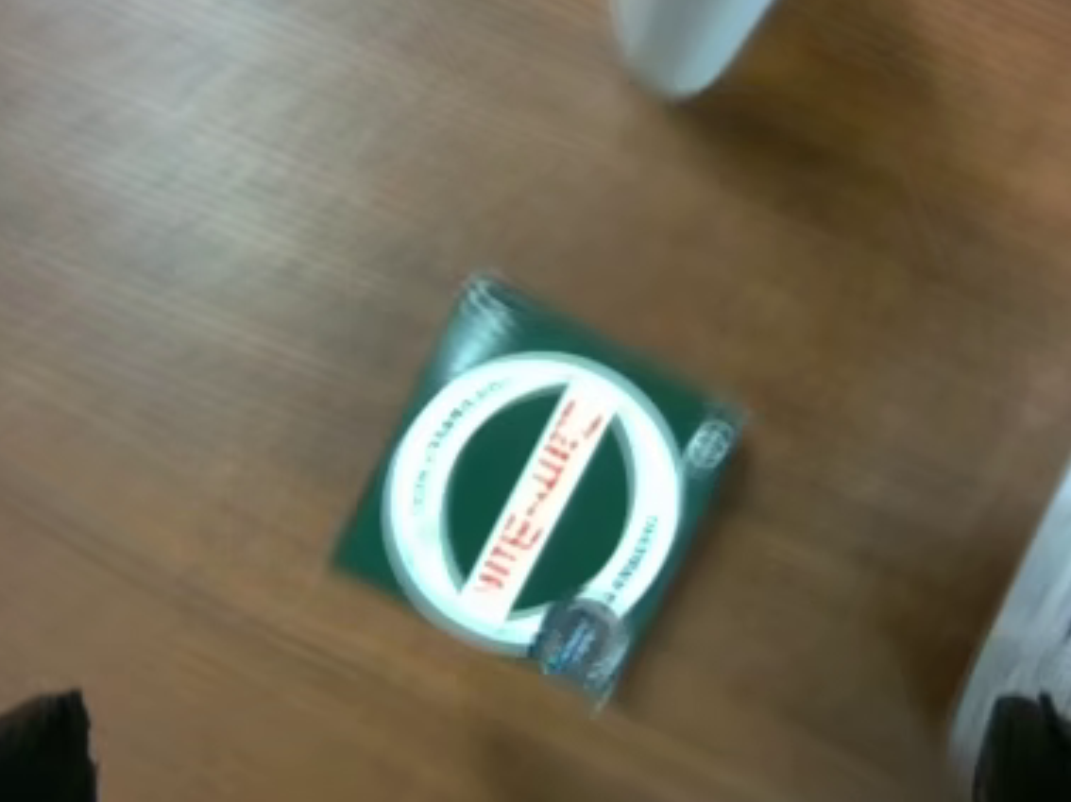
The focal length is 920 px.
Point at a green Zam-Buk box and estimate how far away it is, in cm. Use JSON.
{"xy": [542, 488], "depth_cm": 17.9}
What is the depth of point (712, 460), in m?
0.178
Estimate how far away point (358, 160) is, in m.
0.202
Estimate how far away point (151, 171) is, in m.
0.201
